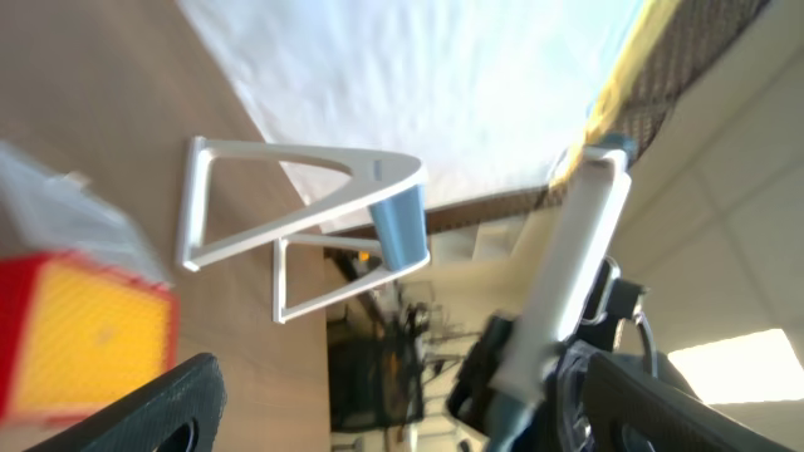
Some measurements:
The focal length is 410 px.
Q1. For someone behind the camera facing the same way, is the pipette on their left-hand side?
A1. No

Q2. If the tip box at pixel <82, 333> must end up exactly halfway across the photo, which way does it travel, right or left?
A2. Right

